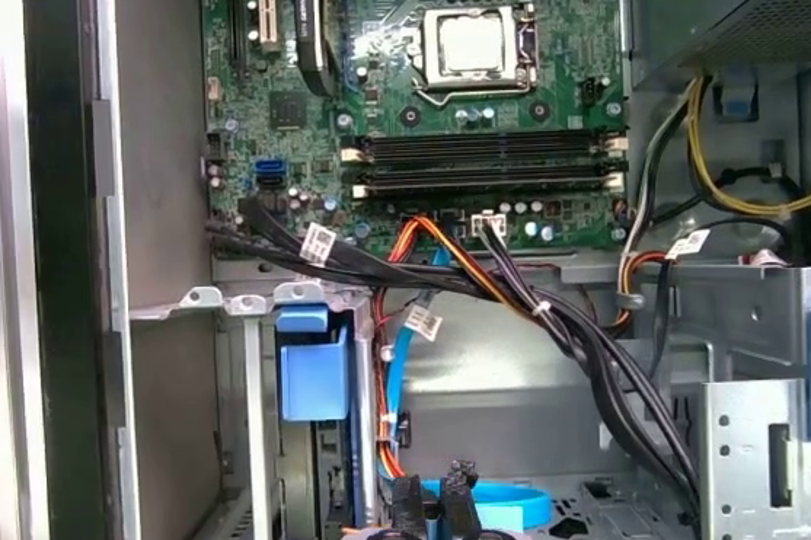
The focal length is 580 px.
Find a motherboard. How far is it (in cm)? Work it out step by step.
Pixel: (404, 67)
Endpoints: (207, 86), (622, 86)
Size in the image = 622 - 207 = 415 px
Physical size ≈ 24.2 cm
Distance = focal length × physical size / size in the image = 580 × 24.2 / 415 = 33.8 cm
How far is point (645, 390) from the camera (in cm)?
25.2
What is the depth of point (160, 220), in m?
0.27
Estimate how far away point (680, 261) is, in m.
0.27
